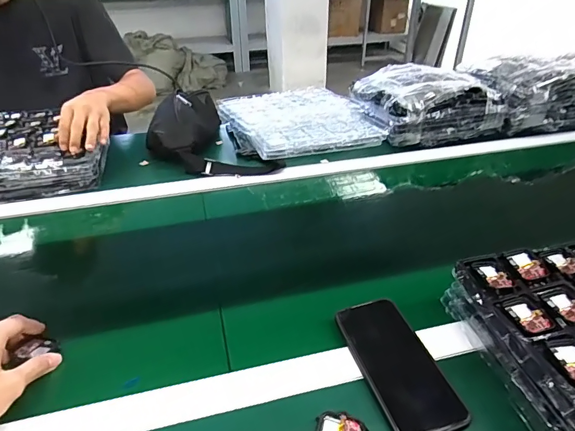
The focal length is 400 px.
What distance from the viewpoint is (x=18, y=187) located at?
2.404 ft

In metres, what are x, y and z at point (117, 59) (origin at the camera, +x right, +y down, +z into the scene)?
(-0.471, -0.434, 1.120)

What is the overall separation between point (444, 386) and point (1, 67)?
1322 millimetres

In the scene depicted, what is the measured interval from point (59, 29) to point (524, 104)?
1.14m

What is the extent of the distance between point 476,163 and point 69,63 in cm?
108.5

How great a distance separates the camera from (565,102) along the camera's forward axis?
3.145ft

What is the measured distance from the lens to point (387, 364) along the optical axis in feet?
1.41

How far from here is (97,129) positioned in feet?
2.54

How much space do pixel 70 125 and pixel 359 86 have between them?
0.68 metres

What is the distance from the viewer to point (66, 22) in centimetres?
99.5

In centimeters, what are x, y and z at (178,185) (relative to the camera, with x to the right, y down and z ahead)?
(-21.1, -5.9, 78.4)

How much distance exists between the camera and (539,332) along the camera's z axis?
38.8 cm

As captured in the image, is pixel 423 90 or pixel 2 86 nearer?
pixel 423 90

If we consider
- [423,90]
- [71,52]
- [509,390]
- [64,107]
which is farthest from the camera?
[71,52]

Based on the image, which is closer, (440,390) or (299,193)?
(440,390)

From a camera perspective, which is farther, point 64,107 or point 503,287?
point 64,107

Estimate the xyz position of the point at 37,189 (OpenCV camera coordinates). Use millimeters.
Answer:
(-463, -48, 747)

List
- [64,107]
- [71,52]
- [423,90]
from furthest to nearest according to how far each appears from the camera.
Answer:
[71,52]
[423,90]
[64,107]

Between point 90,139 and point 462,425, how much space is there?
0.74 meters

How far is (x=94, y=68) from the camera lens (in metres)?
1.11

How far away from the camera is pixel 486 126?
94.9 cm

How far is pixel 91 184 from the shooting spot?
775mm

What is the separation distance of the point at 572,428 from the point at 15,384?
492 mm
